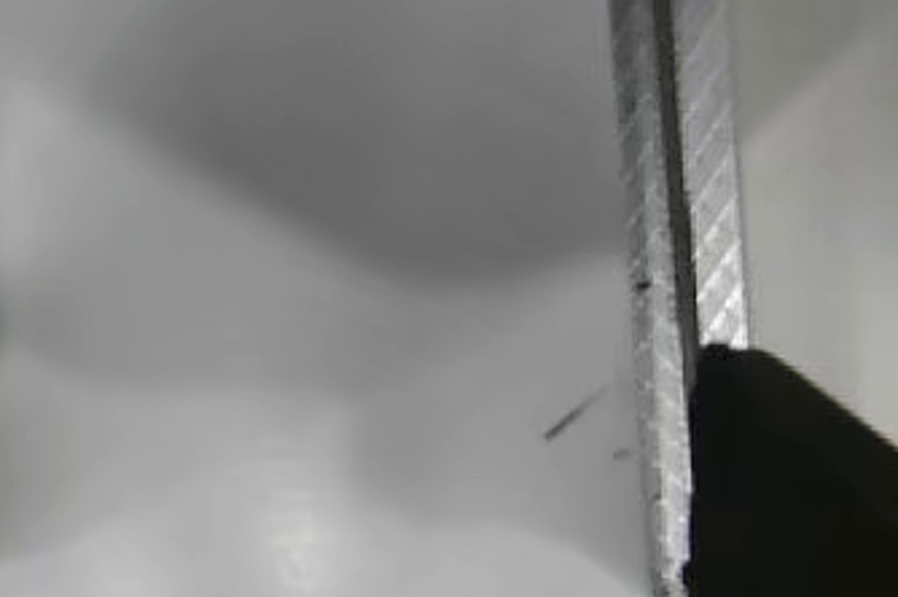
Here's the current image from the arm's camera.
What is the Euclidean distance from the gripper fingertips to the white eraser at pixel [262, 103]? 3.3 centimeters
